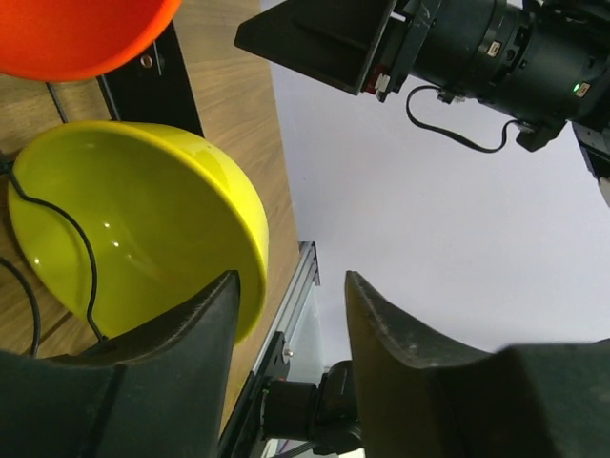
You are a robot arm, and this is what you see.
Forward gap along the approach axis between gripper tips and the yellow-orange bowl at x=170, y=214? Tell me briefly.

Roughly 2 inches.

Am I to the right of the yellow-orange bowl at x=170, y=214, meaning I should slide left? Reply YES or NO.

YES

